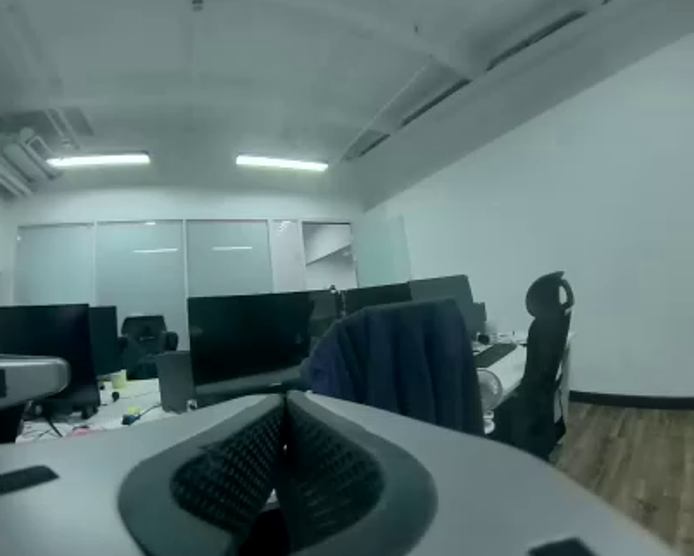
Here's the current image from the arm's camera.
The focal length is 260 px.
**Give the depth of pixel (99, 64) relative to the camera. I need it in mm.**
1441 mm or so.

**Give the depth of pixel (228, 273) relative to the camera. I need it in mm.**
3455 mm or so.

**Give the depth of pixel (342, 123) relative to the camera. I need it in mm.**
3628 mm or so.

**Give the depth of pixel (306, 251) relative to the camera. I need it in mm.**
4214 mm or so.

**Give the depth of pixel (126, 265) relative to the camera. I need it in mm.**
2711 mm or so.

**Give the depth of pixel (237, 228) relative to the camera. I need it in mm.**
3619 mm or so.

